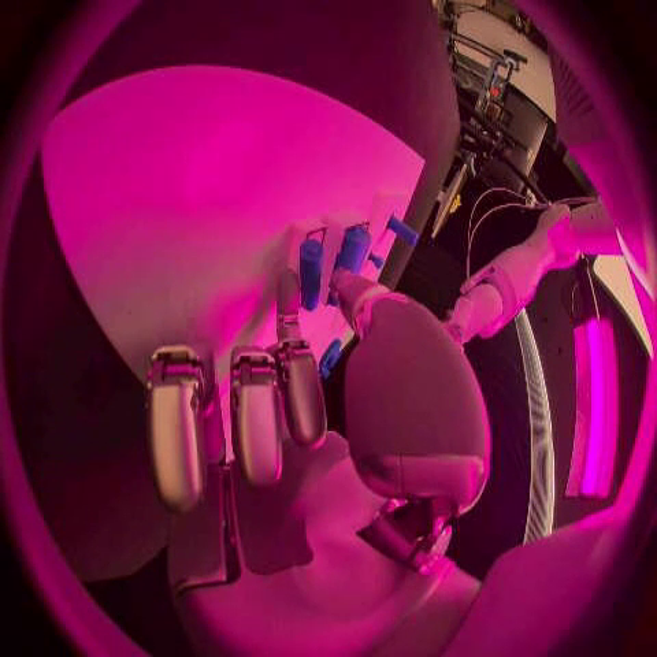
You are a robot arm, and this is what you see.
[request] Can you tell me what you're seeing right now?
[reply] I see the metallic fingers of a robot hand near several blue pieces on a pale surface, with another robotic arm and some equipment off to the right, all tinted pink.
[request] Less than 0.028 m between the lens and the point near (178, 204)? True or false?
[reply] false
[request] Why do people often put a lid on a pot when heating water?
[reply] A lid traps heat and steam, so the water comes to a boil faster.
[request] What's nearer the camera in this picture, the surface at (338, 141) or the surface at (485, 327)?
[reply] surface at (338, 141)
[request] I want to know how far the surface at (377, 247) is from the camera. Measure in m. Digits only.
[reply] 0.248
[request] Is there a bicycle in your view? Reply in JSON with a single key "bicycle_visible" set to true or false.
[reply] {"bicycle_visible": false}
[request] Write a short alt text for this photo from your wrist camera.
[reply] A robot hand reaches toward blue cylindrical objects on a pale surface under strong pink light.
